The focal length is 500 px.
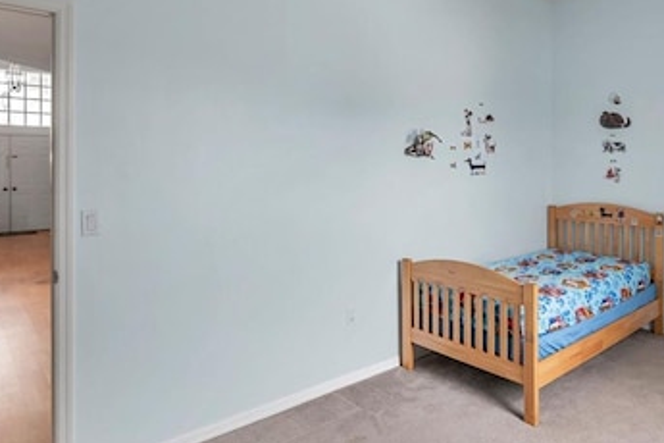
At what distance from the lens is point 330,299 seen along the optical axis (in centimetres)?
322

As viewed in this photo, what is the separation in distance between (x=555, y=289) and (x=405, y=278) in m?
0.98

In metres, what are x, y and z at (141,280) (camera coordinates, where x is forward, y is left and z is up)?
(2.59, 0.85, -0.25)

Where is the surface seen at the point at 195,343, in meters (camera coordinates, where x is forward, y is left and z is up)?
(2.77, 0.64, -0.58)

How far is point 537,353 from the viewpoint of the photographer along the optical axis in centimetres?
271

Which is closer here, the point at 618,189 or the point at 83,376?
the point at 83,376

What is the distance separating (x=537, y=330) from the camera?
272 cm

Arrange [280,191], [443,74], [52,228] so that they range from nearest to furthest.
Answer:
[52,228] < [280,191] < [443,74]

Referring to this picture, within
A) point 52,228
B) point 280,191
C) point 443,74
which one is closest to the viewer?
point 52,228

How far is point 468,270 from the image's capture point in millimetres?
3032

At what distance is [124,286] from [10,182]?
9.16 m

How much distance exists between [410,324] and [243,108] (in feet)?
5.94

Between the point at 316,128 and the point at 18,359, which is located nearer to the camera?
the point at 316,128

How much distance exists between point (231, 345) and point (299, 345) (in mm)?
414

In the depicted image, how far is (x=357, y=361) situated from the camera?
337cm

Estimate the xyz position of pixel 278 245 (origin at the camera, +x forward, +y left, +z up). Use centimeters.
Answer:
(297, 27, -12)

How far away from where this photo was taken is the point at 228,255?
281cm

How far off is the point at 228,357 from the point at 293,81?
153 cm

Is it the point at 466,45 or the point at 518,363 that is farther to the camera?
the point at 466,45

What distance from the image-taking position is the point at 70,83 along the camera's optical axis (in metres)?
2.31

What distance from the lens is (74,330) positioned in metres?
2.46

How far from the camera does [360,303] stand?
3.35 meters

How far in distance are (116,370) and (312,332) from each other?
3.37ft
